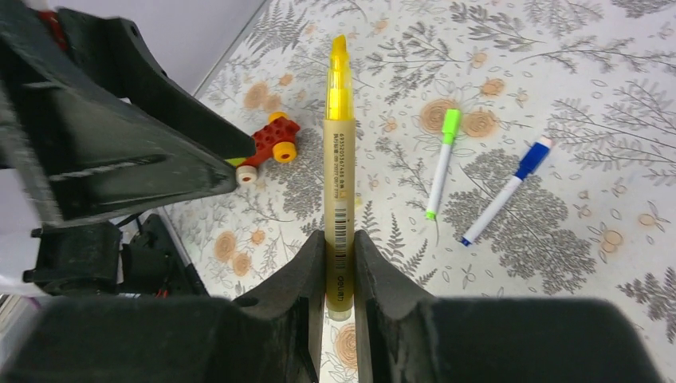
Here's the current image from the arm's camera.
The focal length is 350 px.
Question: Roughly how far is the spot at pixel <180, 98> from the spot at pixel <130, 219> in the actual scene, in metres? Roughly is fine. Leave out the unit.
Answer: 0.41

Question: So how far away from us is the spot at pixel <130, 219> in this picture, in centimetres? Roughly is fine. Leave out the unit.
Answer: 55

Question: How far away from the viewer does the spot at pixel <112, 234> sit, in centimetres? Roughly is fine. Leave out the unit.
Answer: 40

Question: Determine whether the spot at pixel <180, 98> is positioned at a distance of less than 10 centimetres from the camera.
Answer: no

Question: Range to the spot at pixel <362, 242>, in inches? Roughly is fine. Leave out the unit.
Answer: 5

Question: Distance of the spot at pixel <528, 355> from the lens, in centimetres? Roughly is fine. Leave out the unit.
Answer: 3

